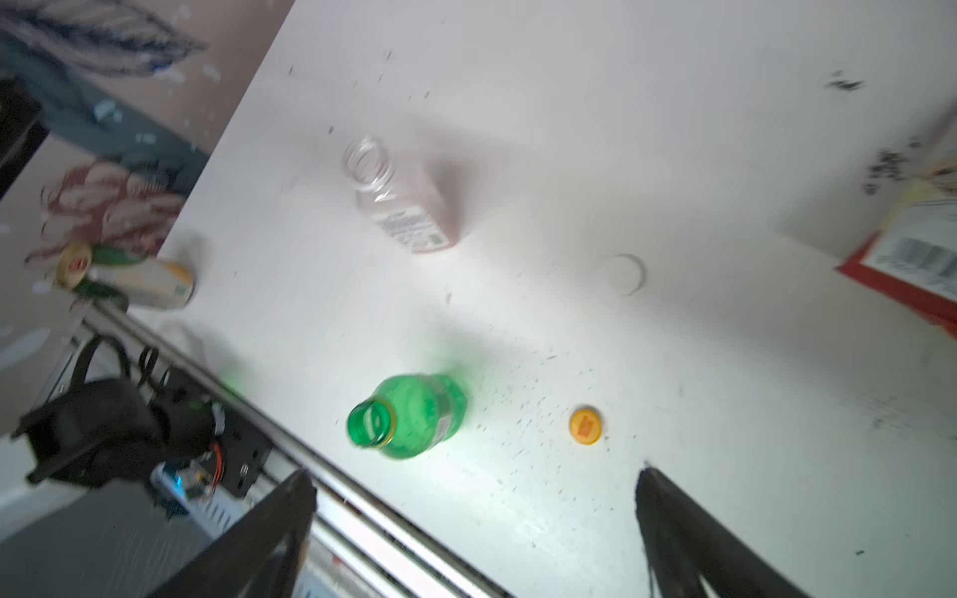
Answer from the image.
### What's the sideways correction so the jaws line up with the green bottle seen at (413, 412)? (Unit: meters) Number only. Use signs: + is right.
-0.047

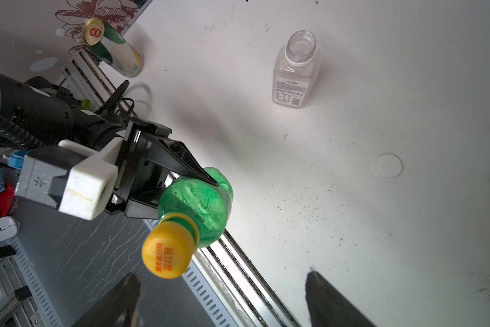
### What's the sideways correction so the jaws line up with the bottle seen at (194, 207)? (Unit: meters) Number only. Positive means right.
-0.024

